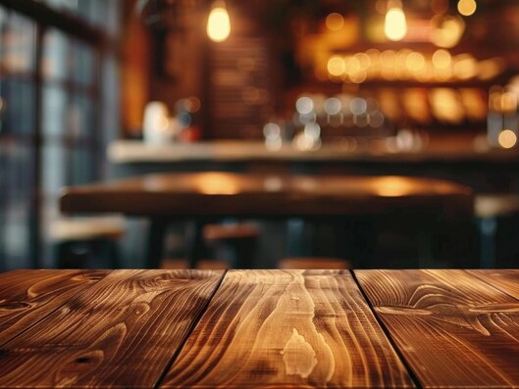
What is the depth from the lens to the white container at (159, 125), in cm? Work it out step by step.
Opposite edges: (159, 101), (159, 145)
True size across the view: about 32.6 cm
Size in the image = 145 - 101 = 44 px
Focal length: about 670 px
Depth = focal length * true size / size in the image = 670 * 32.6 / 44 = 496.4 cm
